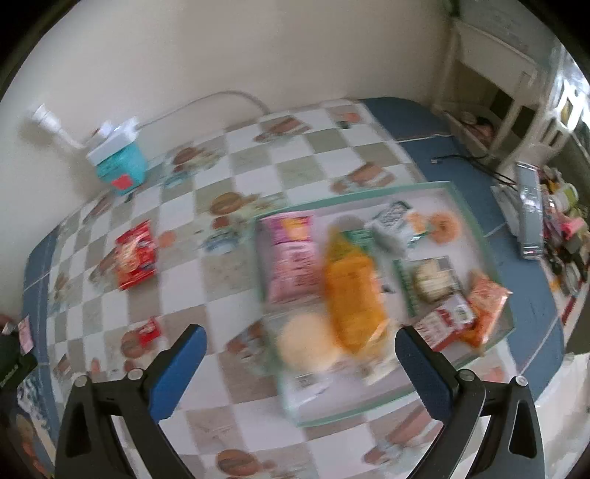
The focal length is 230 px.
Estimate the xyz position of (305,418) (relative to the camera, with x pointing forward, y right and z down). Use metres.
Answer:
(0.193, 0.007, 0.165)

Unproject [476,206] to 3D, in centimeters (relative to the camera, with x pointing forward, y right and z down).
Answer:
(28.4, 29.5, -8.9)

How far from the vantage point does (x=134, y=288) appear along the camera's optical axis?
0.858ft

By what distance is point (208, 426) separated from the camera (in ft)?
0.624

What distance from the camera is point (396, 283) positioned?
0.237 meters

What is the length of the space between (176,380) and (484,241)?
343mm

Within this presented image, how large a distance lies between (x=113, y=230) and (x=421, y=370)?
462mm

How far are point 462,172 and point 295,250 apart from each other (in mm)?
347

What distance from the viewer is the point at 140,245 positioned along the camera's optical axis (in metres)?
0.257

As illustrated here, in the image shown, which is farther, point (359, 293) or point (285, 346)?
point (285, 346)

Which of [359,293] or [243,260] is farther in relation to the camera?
[243,260]

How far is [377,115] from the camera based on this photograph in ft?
1.243

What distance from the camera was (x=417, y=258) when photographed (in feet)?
0.829

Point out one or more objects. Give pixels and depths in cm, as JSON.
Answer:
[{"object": "larger red snack bag", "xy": [136, 254], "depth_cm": 24.9}, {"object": "tray", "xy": [465, 248], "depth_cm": 25.1}, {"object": "small red packet", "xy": [150, 328], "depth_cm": 22.5}, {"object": "orange bag", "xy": [351, 294], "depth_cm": 16.9}, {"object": "pink bag", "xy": [291, 254], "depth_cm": 22.5}]

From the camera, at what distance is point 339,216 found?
0.280 m

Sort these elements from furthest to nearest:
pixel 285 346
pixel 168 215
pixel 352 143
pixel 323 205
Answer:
pixel 352 143 > pixel 168 215 > pixel 323 205 > pixel 285 346

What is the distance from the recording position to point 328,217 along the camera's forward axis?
281 mm

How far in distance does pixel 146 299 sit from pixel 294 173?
27.7cm
